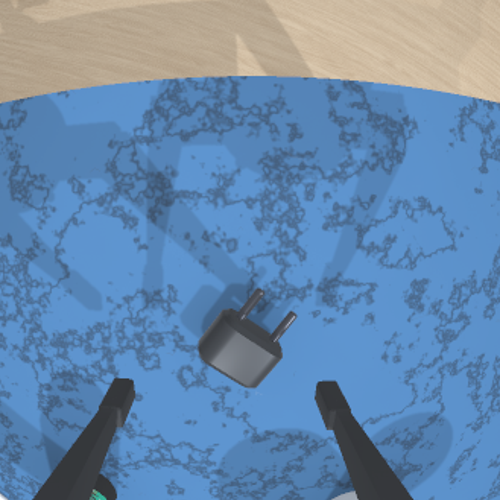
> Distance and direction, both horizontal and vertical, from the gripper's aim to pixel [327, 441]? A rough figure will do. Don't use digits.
right by two inches and down by three inches
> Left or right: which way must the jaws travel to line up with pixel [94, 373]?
left
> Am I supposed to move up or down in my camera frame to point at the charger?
up
